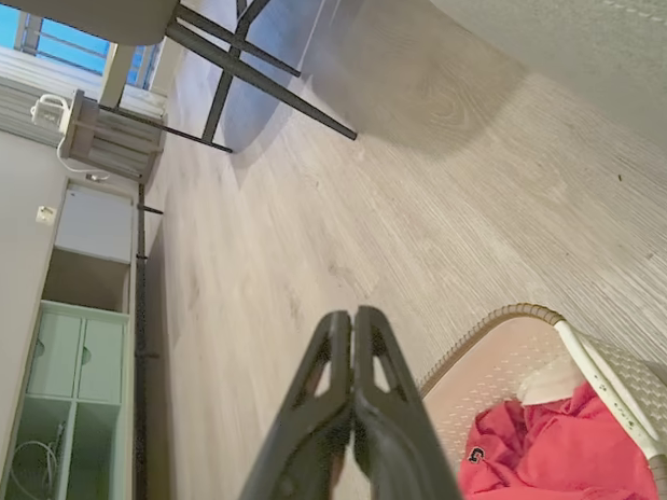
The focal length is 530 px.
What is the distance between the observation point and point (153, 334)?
240.1 cm

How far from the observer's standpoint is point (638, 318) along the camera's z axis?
49.3 cm

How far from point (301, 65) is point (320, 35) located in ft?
0.392

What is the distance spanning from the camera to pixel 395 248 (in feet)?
2.886

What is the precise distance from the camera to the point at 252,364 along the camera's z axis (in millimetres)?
1318

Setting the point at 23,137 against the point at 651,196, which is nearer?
the point at 651,196

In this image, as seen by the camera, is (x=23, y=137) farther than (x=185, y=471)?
Yes

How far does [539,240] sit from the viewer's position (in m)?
0.616

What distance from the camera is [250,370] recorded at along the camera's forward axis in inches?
52.16

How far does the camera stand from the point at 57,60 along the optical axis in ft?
11.230

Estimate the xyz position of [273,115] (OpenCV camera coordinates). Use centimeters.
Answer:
(-18.4, -40.8, 160.5)

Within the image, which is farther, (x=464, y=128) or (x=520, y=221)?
(x=464, y=128)

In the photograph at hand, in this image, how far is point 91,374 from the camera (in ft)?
5.975

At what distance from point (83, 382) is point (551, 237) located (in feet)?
5.431

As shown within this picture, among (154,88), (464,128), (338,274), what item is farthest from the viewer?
(154,88)

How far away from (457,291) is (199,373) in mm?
1181

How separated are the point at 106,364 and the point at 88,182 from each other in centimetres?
135.5

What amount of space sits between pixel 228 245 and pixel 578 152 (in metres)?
1.291

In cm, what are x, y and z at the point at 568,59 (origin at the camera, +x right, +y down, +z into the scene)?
(12.5, -10.1, 27.5)

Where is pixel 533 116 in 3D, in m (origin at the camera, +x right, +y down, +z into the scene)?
(0.255, -0.170, 0.664)

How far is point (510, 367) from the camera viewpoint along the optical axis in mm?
494

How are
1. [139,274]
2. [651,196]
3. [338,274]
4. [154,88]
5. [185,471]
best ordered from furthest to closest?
[154,88]
[139,274]
[185,471]
[338,274]
[651,196]

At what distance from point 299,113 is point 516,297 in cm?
95.0
